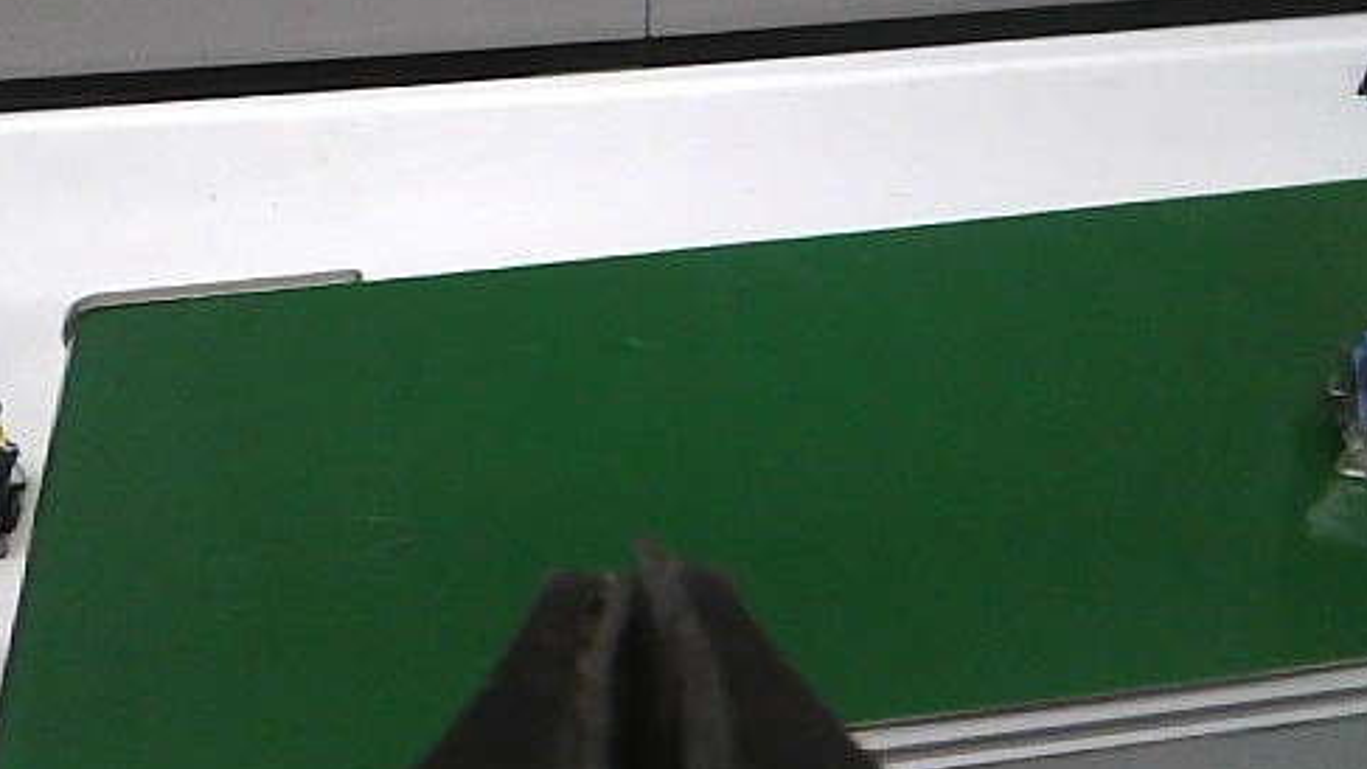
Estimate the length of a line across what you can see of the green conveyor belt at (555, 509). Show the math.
Real size ≈ 31.3 cm
Edge pixels: (25, 581), (1327, 405)
Apparent size = √((1327 - 25)² + (581 - 405)²) = 1314 px
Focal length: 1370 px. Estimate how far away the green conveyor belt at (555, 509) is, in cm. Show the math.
Depth = focal length × real size / apparent size = 1370 × 31.3 / 1314 = 32.6 cm
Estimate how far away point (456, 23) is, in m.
0.55
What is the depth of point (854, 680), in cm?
29.3
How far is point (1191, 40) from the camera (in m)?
0.57
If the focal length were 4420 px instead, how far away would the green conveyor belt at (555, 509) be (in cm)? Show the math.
Depth = focal length × real size / apparent size = 4420 × 31.3 / 1314 = 105.3 cm
